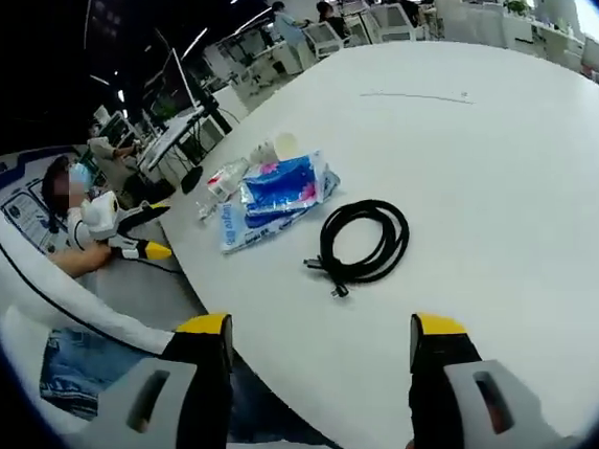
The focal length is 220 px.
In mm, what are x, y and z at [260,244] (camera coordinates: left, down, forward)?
(59, 30, 331)

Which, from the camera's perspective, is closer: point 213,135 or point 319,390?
point 319,390

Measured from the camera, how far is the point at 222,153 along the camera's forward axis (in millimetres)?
642

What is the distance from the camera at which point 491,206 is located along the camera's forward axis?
0.619ft

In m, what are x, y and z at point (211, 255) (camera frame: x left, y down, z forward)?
(0.159, 0.057, 0.376)

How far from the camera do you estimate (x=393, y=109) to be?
37.6 centimetres

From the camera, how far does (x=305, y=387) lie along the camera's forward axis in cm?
18.5

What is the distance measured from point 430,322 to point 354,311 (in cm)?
13.8

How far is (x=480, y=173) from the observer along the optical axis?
217 mm

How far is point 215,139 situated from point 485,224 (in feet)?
7.391

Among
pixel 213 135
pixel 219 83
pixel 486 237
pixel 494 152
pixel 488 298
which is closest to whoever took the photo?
pixel 488 298

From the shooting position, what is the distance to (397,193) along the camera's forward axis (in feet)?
0.878

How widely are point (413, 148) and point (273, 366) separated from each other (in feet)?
1.182

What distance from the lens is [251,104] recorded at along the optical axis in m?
3.554

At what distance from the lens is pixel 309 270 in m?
0.267

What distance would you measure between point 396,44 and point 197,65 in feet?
17.104

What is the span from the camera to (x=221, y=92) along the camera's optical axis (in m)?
1.836

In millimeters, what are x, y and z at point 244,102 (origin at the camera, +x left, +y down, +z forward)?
(1161, -2446, 3877)

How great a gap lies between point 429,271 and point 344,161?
0.736ft

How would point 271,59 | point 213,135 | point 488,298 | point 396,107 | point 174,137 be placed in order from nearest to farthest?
point 488,298 < point 396,107 < point 174,137 < point 213,135 < point 271,59

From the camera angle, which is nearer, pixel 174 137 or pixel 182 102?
pixel 174 137

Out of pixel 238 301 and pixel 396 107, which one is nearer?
pixel 238 301

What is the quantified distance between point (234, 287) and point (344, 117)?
39.6 centimetres
